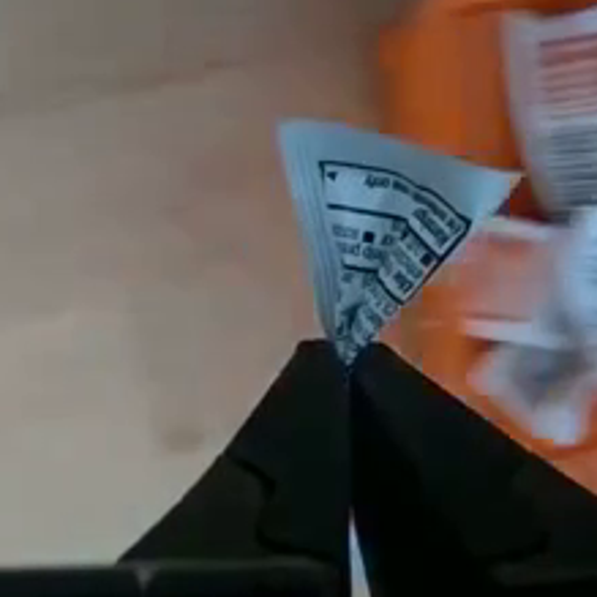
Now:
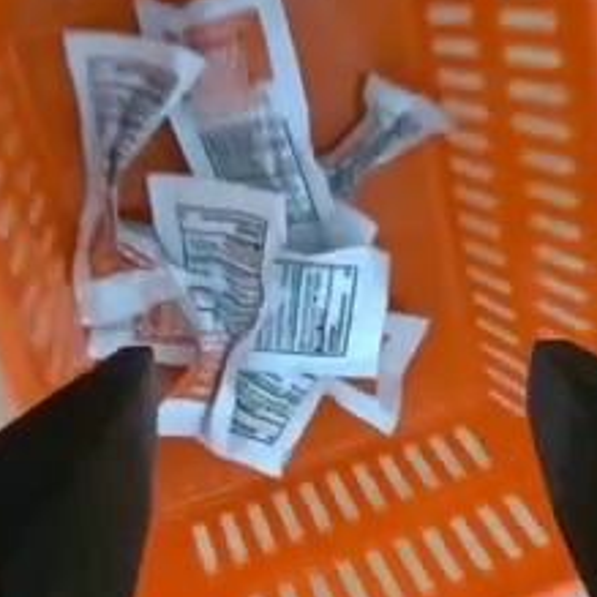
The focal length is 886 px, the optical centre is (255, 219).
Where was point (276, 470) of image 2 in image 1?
[569, 436]
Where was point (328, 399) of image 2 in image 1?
out of view
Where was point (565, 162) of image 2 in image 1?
out of view
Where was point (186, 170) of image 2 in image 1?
[521, 163]
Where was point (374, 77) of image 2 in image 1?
out of view
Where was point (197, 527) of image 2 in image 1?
hidden
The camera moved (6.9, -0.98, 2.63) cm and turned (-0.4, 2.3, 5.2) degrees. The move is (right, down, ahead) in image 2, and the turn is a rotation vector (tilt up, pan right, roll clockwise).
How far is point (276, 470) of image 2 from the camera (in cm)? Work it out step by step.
In image 1: (569, 436)
Lens distortion: small
Without the rotation = (569, 436) rotated by (0.4, -2.3, -5.2) degrees = (547, 399)
Parallax in x = 547 - 276 = 271 px
Pixels from centre = 547 - 255 = 292 px
Depth = (focal length * move right - pixels from centre * move ahead) / parallax = (886 * 6.9 - 292 * 2.63) / 271 = (6113.4 - 767.96) / 271 = 5345.44 / 271 = 19.7 cm
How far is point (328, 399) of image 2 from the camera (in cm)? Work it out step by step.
In image 1: out of view, so can't triangulate
Depth ~ 21.4 cm
